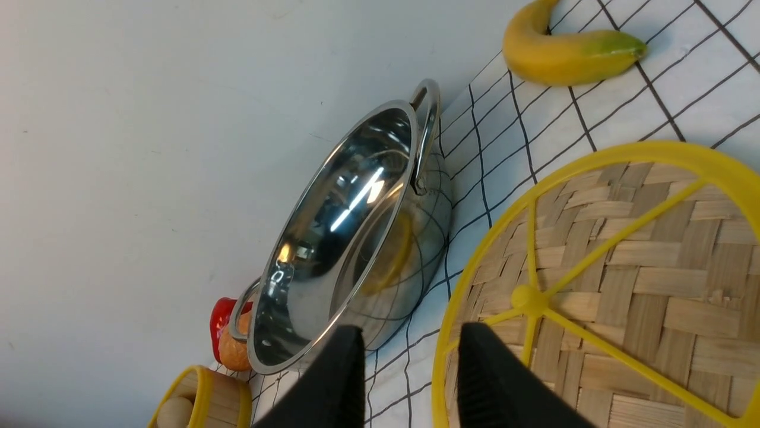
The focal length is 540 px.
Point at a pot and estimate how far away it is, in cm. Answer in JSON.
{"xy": [352, 265], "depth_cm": 58.5}
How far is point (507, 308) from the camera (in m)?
0.316
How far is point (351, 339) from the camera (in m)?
0.105
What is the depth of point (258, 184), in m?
0.650
